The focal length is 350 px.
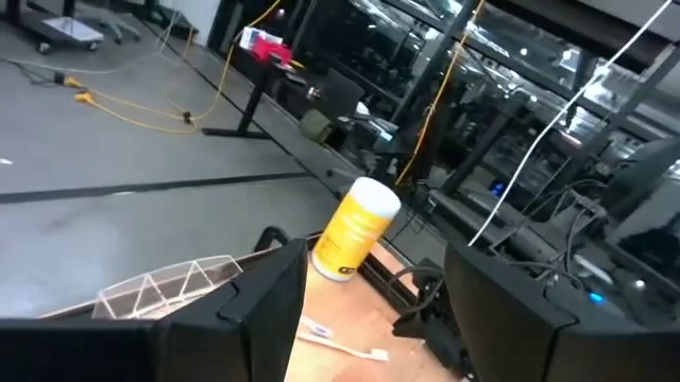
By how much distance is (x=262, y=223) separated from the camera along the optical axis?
2.285 meters

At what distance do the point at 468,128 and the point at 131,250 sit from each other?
3.104 metres

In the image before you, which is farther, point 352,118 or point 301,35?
point 301,35

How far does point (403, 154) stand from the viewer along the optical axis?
2.383 metres

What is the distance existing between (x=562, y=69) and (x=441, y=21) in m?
1.212

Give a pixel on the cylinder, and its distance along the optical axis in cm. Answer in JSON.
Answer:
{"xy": [356, 227], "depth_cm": 69.3}

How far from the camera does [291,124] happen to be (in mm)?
4157

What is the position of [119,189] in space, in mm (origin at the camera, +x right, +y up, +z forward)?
(-1234, 28, 1882)

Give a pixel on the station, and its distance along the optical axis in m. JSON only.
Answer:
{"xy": [170, 283], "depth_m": 0.468}

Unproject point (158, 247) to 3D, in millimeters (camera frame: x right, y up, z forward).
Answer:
(-911, -263, 1689)

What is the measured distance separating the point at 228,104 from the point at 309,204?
1.657 meters

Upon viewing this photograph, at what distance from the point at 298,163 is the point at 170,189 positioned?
1411 millimetres

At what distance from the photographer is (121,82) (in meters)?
2.876

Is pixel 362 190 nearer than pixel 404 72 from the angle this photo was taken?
Yes

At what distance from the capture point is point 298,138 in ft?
12.790

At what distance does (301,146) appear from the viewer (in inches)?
147.42

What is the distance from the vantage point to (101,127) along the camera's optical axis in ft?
7.337

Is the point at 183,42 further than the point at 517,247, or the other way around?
the point at 183,42

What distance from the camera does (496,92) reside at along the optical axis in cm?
332.5
